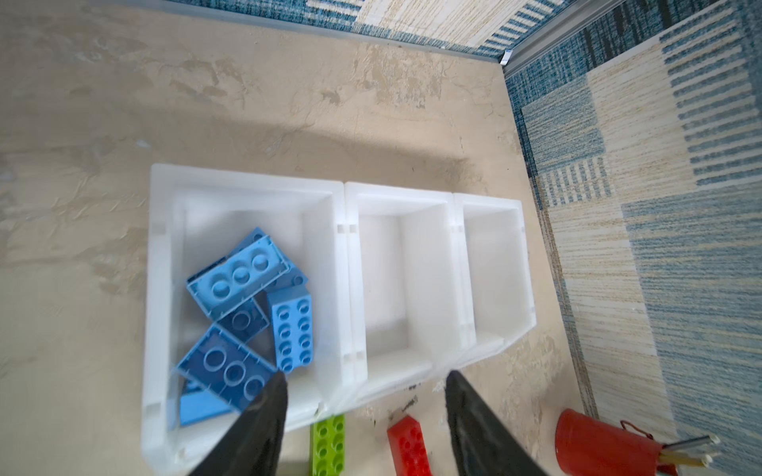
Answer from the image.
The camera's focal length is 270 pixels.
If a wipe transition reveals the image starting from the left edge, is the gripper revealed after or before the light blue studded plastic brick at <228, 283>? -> after
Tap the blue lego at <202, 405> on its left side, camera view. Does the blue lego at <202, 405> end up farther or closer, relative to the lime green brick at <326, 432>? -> closer
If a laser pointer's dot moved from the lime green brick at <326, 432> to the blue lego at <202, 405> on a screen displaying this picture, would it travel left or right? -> left
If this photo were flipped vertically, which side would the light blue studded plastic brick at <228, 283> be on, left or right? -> left
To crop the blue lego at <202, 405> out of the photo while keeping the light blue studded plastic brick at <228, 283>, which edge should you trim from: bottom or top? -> bottom
